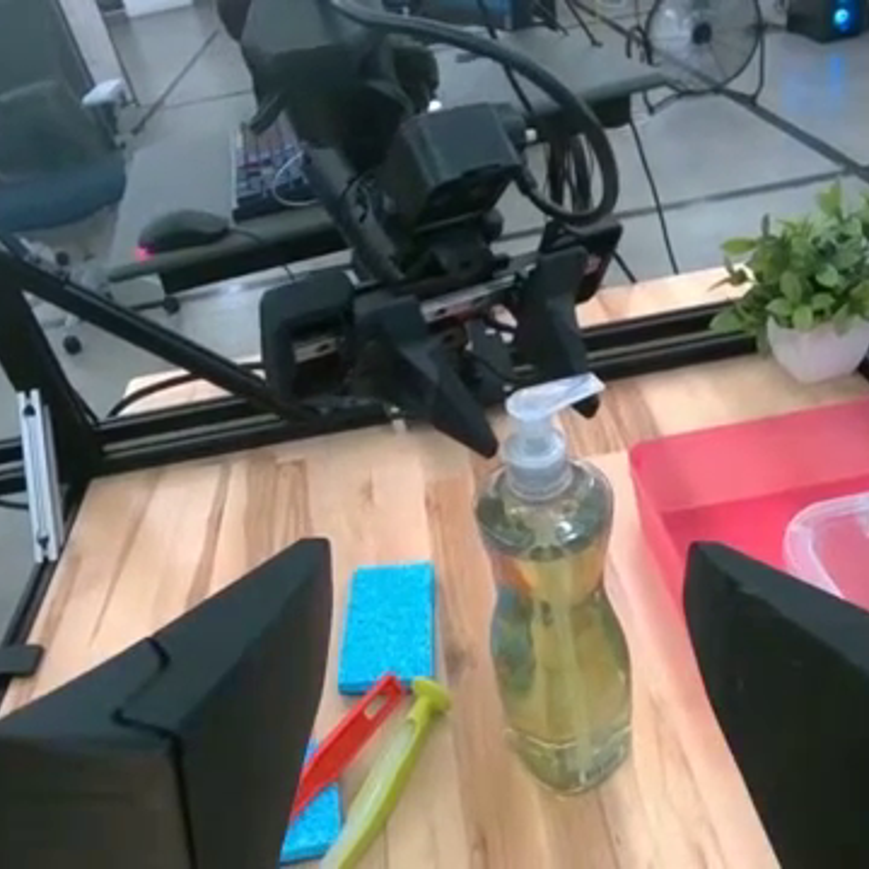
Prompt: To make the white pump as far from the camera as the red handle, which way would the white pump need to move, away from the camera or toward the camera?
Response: away from the camera

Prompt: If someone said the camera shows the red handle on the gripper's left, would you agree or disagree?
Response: agree

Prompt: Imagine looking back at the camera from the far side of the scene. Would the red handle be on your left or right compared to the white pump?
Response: right

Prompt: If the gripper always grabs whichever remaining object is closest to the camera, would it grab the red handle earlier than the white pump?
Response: no

